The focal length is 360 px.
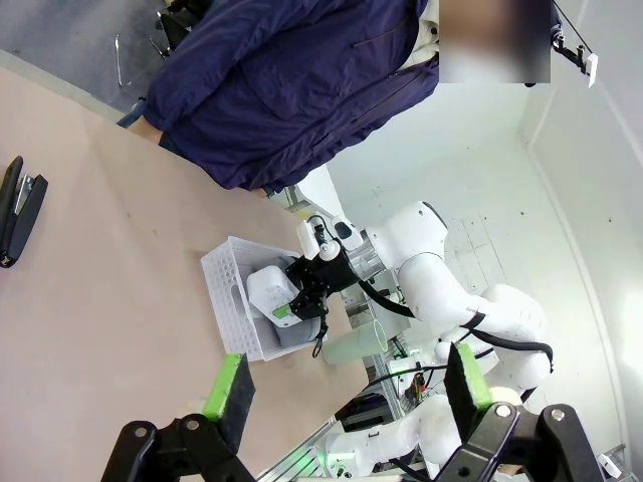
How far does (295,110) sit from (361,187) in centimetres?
315.0

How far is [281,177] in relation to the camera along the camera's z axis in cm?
86.6

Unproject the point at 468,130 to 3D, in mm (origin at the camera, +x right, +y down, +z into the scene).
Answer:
(1327, -1051, 3013)

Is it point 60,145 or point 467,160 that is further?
point 467,160

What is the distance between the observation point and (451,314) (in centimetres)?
58.4

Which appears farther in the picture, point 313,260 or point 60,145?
point 313,260

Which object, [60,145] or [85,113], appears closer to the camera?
[60,145]

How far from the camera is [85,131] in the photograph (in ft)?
1.462

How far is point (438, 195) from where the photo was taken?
3.435 metres

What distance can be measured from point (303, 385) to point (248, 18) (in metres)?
0.722

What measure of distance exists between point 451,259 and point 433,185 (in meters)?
0.760

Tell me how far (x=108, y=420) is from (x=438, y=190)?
349.1 cm

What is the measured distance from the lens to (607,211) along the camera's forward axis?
201.0 cm

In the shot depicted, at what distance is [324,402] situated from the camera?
0.809 meters

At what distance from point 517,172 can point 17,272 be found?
145.09 inches

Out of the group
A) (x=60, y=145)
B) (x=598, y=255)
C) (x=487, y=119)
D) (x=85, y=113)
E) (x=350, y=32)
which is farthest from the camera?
(x=487, y=119)

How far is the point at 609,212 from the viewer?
6.539ft

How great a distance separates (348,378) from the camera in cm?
99.9

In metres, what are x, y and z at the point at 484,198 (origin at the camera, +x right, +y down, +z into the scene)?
(1.561, -0.458, 3.250)

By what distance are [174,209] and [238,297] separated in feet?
0.623

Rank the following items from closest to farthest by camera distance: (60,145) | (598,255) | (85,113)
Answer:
1. (60,145)
2. (85,113)
3. (598,255)

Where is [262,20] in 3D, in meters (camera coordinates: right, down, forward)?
(-0.095, -0.361, 0.501)

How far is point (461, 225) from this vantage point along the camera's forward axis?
330.7cm
